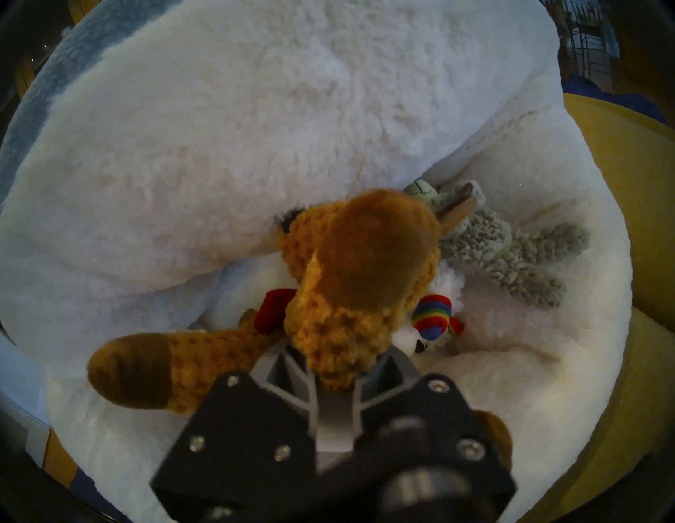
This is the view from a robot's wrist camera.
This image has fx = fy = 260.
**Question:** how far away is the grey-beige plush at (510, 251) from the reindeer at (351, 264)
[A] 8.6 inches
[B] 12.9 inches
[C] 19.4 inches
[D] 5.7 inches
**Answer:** [D]

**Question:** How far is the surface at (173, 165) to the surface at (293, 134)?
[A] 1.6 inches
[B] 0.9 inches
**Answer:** [A]

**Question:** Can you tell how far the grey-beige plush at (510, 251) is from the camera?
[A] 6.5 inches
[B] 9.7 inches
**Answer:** [A]

